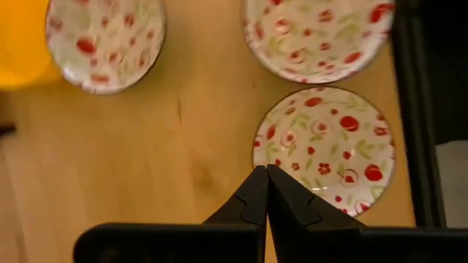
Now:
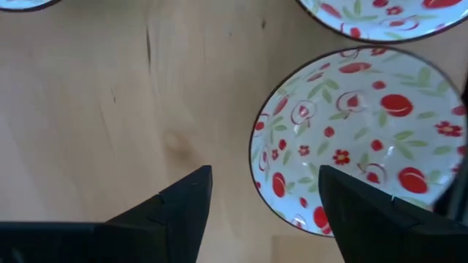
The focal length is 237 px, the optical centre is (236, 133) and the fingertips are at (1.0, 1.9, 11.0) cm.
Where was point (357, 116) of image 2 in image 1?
[328, 136]
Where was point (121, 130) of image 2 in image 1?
[160, 171]
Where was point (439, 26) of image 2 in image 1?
[350, 72]
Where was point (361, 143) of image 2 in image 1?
[336, 156]
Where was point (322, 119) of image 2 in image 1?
[304, 142]
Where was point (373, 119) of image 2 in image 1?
[339, 137]
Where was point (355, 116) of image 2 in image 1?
[327, 137]
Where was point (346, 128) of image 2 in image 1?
[322, 146]
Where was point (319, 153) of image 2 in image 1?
[307, 168]
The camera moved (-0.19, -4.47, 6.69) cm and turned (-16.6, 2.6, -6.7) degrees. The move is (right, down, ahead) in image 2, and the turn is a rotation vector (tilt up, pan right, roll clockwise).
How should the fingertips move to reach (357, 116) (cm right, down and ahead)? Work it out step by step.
In image 1: (328, 136)
Lens distortion: small
Corrected for the turn = (328, 136) rotated by (16.6, -2.6, 6.7) degrees = (322, 77)
Parallax in y = 77 − 116 = -39 px
Pixels from centre = 77 − 133 = -56 px
Depth = (focal length × move down − pixels from centre × move ahead) / parallax = (237 × (-4.47) − (-56) × 6.69) / (-39) = (-1059.39 − (-374.64)) / (-39) = -684.75 / (-39) = 17.6 cm
Right of the camera = (x − centre x) × depth / focal length = (357 − 236) × 17.6 / 237 = 9.0 cm
Down from the camera = (y − centre y) × depth / focal length = (116 − 133) × 17.6 / 237 = -1.3 cm
Offset = (right, down, depth) − fingertips = (9.0, -1.3, 17.6) − (1.0, 1.9, 11.0) = (8.0, -3.2, 6.6) cm
Would the fingertips close on that exact spot? no
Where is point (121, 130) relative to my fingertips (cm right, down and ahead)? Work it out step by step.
In image 1: (160, 171)
Lens distortion: small
Corrected for the turn = (160, 171) rotated by (16.6, -2.6, 6.7) degrees = (148, 92)
Parallax in y = 92 − 130 = -38 px
Pixels from centre = 92 − 133 = -41 px
Depth = (focal length × move down − pixels from centre × move ahead) / parallax = (237 × (-4.47) − (-41) × 6.69) / (-38) = (-1059.39 − (-274.29)) / (-38) = -785.1 / (-38) = 20.7 cm
Right of the camera = (x − centre x) × depth / focal length = (121 − 236) × 20.7 / 237 = -10.0 cm
Down from the camera = (y − centre y) × depth / focal length = (130 − 133) × 20.7 / 237 = -0.3 cm
Offset = (right, down, depth) − fingertips = (-10.0, -0.3, 20.7) − (1.0, 1.9, 11.0) = (-11.0, -2.2, 9.7) cm
Would the fingertips close on that exact spot? no
